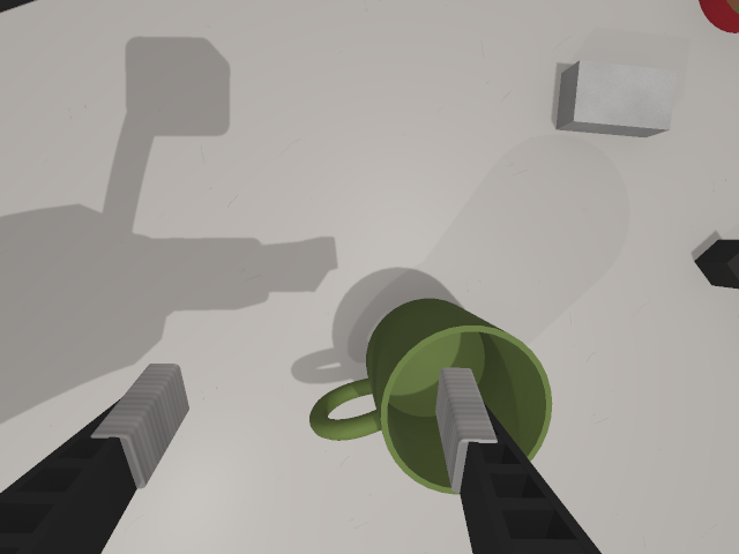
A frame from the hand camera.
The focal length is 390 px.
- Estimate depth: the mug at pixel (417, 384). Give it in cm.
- About 26.1 cm
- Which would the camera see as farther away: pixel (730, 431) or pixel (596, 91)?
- Pixel (730, 431)
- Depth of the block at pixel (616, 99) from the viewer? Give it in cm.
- About 23.9 cm
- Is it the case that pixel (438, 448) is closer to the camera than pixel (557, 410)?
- Yes
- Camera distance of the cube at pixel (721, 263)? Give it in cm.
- About 25.7 cm
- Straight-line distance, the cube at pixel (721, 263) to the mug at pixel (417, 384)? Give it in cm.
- About 21.4 cm
